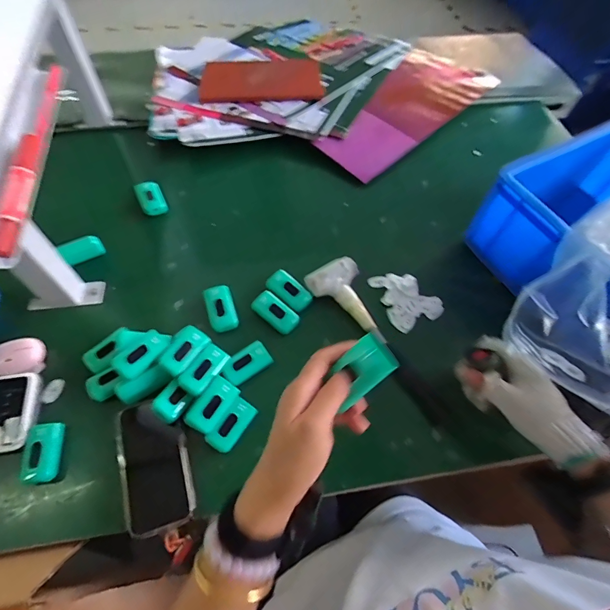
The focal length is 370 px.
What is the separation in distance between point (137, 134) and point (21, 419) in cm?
65.0

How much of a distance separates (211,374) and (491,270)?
0.475 metres

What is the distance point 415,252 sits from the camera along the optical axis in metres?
0.702

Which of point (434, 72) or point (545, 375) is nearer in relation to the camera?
point (545, 375)

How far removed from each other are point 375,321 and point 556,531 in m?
0.329

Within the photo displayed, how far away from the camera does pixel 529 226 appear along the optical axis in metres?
0.511

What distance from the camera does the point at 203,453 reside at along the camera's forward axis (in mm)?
465

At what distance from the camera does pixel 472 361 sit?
445 millimetres

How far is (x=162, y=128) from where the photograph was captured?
769mm

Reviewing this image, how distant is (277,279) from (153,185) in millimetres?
309

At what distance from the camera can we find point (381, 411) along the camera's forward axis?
1.602 feet

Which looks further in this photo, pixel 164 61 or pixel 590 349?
pixel 164 61

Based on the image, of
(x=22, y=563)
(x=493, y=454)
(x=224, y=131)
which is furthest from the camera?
(x=224, y=131)

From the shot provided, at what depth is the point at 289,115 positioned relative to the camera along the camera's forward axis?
2.562 ft

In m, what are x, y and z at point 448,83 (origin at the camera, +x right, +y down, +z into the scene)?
(0.360, -0.556, 0.929)

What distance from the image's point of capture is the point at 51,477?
442 mm

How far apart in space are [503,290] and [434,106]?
2.140 ft

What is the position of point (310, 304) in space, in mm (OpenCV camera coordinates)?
(9, -1, 561)

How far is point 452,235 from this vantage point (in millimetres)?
642

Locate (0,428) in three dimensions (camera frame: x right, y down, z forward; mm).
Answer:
(-377, 152, 457)

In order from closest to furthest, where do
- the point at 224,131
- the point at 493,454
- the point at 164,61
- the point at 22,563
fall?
1. the point at 22,563
2. the point at 493,454
3. the point at 224,131
4. the point at 164,61

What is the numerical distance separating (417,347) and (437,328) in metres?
0.054

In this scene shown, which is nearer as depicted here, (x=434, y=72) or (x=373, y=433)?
(x=373, y=433)
